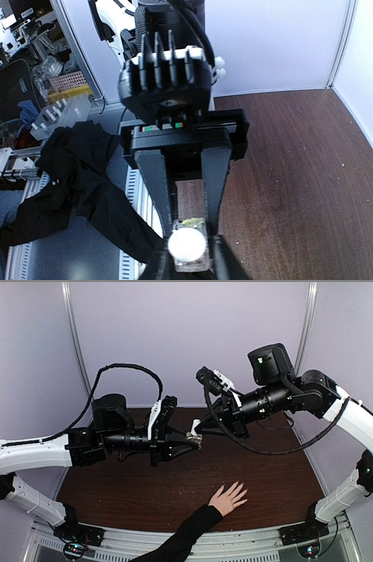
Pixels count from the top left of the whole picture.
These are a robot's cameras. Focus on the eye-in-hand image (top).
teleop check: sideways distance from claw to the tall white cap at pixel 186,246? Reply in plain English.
3 millimetres left to line up with the tall white cap at pixel 186,246.
